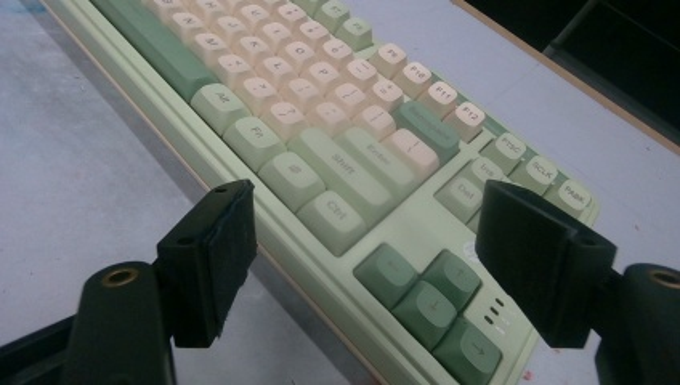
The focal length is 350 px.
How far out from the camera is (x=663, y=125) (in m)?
1.323

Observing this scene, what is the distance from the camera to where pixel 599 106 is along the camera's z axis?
34.7cm

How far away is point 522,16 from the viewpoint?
1454 millimetres

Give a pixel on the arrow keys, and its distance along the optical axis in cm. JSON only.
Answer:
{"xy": [437, 299], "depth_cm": 12.2}

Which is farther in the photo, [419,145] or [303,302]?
[419,145]

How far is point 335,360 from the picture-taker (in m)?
0.128

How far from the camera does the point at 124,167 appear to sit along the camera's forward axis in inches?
5.79

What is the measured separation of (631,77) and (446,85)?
1580 millimetres

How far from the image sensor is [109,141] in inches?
5.99

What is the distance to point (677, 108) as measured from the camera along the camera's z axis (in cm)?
127.5

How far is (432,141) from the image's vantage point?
0.557 ft

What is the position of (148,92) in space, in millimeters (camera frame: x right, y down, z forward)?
(-84, -44, 152)

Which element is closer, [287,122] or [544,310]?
[544,310]

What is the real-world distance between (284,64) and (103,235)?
0.110m

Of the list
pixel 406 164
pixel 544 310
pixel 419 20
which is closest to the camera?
pixel 544 310

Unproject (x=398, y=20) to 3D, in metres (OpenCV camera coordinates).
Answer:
(0.056, -0.163, 0.328)

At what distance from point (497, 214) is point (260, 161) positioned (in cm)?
9.0

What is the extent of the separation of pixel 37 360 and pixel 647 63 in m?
1.759
